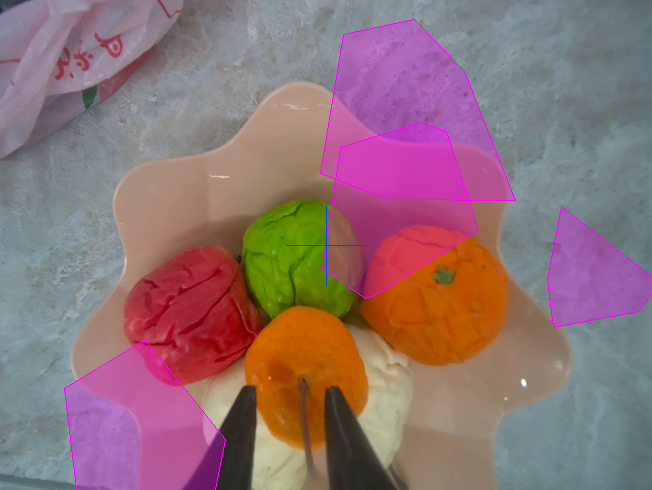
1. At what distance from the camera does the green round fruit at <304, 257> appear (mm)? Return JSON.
{"answer_mm": 131}
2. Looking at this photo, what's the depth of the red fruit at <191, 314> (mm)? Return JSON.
{"answer_mm": 129}
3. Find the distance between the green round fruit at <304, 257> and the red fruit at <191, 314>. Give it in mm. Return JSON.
{"answer_mm": 61}
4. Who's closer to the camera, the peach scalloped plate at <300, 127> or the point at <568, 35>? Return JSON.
{"answer": "peach scalloped plate at <300, 127>"}
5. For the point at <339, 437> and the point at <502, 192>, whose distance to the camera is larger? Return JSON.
{"answer": "point at <502, 192>"}
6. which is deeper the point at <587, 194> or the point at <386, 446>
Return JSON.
{"answer": "point at <587, 194>"}
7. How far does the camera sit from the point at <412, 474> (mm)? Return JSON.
{"answer_mm": 174}
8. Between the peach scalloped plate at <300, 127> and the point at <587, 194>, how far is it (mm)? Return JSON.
{"answer_mm": 206}
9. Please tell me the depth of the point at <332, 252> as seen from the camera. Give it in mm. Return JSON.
{"answer_mm": 133}
